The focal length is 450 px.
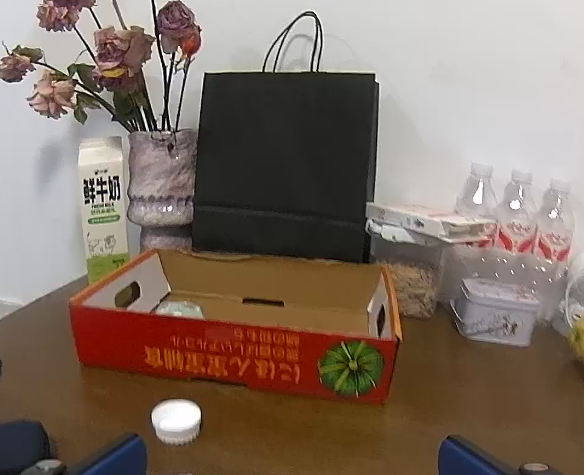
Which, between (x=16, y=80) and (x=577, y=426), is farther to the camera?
(x=16, y=80)

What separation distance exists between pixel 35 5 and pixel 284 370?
37.60 inches

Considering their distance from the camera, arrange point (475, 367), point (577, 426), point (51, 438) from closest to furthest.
point (51, 438)
point (577, 426)
point (475, 367)

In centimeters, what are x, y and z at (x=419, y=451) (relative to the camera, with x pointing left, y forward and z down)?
(-10.5, 32.5, 17.0)

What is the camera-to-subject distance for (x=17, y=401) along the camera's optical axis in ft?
1.162

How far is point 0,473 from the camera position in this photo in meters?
0.231

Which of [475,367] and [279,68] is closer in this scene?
[475,367]

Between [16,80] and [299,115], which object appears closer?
[299,115]

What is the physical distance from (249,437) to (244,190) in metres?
0.374

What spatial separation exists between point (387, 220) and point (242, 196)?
20.2 centimetres

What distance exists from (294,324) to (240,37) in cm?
47.5

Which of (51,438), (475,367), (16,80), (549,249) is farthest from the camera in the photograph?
(16,80)

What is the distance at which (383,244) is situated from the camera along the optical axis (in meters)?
0.604

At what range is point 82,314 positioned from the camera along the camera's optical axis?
0.411 m

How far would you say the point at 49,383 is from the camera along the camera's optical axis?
39.2cm

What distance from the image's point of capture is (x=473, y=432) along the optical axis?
34.9 cm

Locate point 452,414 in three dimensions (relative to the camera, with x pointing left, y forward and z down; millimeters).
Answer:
(-153, 380, 160)

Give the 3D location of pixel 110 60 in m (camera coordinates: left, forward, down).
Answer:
(0.238, 0.541, -0.248)

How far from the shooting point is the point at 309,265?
0.602 metres

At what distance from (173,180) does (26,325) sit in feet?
0.969

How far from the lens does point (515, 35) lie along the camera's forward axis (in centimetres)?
57.7

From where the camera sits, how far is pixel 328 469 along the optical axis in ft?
0.996

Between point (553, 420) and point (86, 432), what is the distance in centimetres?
44.0
